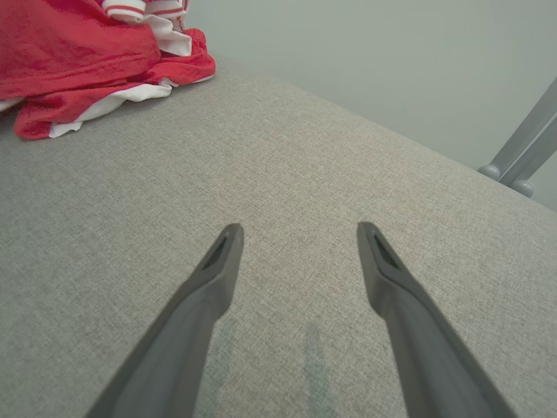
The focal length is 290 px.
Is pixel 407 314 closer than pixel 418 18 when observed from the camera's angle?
Yes

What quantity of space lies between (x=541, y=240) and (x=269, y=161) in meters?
0.25

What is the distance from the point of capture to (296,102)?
1.163 ft

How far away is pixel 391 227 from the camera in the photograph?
0.22 m

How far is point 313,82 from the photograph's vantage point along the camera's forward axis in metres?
0.68

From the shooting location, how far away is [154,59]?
29.9 centimetres

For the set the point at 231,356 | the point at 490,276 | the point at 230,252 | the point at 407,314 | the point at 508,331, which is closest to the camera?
the point at 407,314

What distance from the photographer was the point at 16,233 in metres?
0.19

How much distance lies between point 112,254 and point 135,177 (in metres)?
0.07

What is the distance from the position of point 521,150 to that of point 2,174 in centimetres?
72.7

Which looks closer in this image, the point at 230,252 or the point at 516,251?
the point at 230,252

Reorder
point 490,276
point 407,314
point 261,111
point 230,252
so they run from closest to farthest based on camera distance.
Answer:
1. point 407,314
2. point 230,252
3. point 490,276
4. point 261,111

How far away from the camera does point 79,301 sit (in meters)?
0.17

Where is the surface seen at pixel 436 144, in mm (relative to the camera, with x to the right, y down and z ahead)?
(332, -135, 585)

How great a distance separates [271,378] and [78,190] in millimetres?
195

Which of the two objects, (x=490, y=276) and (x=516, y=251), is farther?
(x=516, y=251)

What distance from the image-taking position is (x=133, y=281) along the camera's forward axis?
0.18m

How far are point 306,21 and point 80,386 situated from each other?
69.7cm

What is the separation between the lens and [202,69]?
337 mm

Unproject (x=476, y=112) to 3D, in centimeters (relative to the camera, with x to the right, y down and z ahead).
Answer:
(36.7, -17.9, 50.8)

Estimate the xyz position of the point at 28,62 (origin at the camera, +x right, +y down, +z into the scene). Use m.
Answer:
(-0.217, -0.127, 0.244)

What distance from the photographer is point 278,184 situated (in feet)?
0.79

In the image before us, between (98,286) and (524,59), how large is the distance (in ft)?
2.07
